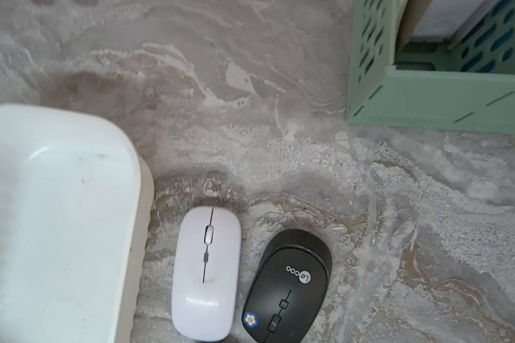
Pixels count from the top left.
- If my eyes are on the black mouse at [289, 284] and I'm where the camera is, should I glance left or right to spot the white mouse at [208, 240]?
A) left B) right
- A
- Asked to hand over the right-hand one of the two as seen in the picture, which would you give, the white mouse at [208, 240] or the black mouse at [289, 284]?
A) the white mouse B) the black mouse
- B
